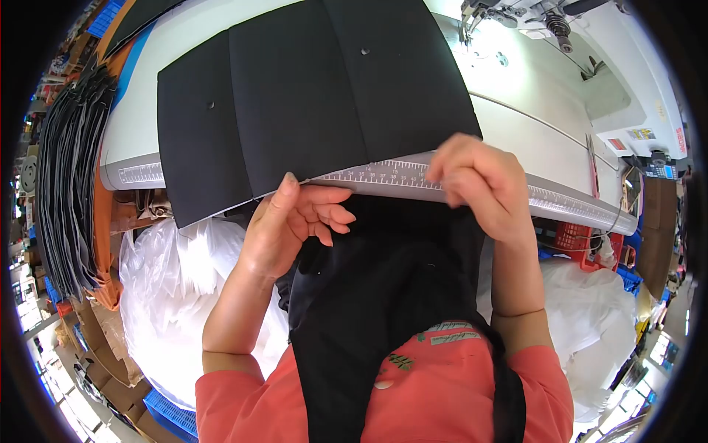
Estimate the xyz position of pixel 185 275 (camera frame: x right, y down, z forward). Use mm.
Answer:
(-447, 122, 464)

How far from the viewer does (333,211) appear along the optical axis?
224mm

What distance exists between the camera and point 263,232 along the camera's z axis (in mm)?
190

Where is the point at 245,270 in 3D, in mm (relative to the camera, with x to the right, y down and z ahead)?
(-111, 41, 207)

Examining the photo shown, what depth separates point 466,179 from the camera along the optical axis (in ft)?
0.446

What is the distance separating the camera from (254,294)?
0.748 ft

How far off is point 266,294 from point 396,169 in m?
0.206

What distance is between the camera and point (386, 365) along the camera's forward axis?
0.197m

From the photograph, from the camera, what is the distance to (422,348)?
0.211m

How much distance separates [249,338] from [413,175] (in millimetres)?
296

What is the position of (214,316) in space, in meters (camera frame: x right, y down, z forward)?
(-0.193, 0.119, 0.249)

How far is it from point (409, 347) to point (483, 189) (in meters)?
0.177

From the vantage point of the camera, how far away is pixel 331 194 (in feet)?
0.707

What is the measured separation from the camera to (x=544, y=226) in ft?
2.728

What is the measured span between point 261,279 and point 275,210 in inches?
3.38

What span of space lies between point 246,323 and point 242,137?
21.7 cm

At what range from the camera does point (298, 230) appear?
24.8 centimetres

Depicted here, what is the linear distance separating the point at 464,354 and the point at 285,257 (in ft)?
0.719
